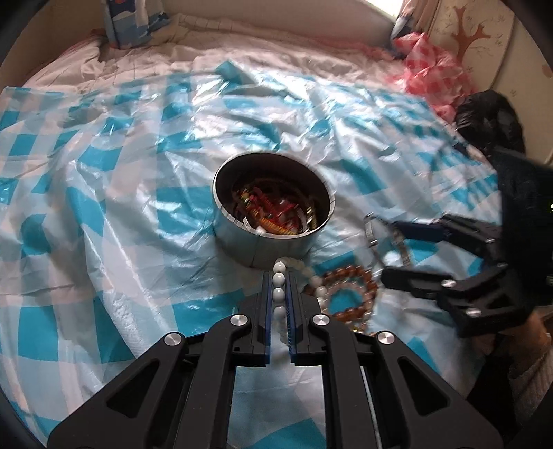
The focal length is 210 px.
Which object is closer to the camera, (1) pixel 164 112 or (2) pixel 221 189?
(2) pixel 221 189

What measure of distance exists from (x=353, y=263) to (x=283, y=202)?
0.088 m

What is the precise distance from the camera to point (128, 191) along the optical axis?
0.170m

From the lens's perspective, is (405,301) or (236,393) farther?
(405,301)

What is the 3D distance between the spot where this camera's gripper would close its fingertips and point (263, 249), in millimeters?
27

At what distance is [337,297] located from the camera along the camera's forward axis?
169 mm

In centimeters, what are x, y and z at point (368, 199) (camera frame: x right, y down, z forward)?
(11.1, -3.0, 23.4)

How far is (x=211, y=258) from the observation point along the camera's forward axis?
0.163 meters

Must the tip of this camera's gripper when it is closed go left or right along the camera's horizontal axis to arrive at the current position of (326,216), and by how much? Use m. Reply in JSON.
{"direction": "right", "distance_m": 0.041}

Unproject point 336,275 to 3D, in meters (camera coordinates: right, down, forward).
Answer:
(0.054, 0.044, 0.180)

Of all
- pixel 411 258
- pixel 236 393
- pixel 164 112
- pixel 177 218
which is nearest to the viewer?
pixel 236 393

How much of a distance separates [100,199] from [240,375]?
7.71 inches

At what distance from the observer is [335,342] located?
65mm

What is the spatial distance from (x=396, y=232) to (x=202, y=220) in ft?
0.590

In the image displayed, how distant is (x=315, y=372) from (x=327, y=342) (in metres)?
0.075

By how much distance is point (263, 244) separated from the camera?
14.4 centimetres

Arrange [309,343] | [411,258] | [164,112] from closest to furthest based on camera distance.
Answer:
[309,343] < [411,258] < [164,112]

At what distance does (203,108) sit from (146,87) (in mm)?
190

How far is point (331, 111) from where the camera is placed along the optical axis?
37.2 cm

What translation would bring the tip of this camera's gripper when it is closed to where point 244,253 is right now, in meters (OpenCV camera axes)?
(-0.023, -0.014, 0.028)

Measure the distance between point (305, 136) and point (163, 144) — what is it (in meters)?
0.197

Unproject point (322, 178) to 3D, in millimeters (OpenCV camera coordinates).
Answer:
(42, -42, 186)

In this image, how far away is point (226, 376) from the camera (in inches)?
2.09

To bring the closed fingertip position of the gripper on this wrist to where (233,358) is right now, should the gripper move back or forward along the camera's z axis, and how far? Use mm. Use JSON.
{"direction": "back", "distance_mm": 66}

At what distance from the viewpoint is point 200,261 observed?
0.159 m

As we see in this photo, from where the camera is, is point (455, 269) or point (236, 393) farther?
point (455, 269)

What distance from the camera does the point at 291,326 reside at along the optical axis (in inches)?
3.07
